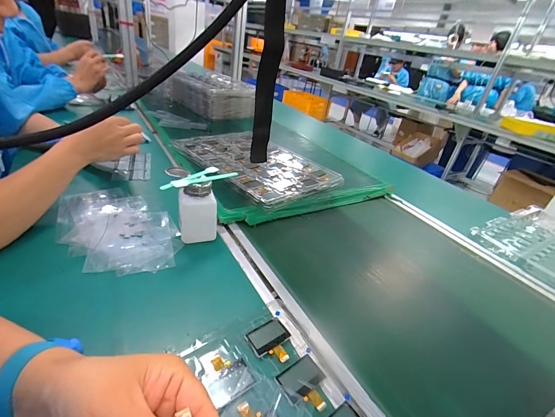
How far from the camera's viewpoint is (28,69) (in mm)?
1034

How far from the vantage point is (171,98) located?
1.09 metres

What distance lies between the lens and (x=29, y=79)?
0.98m

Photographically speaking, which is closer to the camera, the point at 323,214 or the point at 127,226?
the point at 127,226

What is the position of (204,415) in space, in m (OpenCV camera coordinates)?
(-0.048, 0.136, 0.185)

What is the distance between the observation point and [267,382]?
27.9 centimetres

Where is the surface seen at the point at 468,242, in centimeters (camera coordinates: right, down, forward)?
(39.5, 7.1, 58.2)

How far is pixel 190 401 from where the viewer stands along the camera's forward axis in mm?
187

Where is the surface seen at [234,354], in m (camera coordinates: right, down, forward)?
(-0.046, 0.154, 0.299)

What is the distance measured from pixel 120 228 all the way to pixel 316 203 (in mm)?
369

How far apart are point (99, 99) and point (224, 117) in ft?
1.48

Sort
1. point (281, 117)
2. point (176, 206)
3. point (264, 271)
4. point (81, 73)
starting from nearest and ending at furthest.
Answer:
point (264, 271), point (176, 206), point (81, 73), point (281, 117)

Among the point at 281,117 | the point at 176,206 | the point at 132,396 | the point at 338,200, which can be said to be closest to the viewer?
the point at 132,396

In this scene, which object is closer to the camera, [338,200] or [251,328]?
[251,328]

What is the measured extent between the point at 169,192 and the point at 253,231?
0.19 m

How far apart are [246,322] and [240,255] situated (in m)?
0.13

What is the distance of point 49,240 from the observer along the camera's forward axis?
0.41m

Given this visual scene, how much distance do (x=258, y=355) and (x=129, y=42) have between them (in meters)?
1.22

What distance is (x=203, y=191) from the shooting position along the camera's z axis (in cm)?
41.3

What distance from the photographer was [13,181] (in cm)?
39.8

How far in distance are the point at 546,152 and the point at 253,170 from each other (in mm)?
2542

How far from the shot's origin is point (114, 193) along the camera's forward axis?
1.730ft

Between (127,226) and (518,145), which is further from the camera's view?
(518,145)
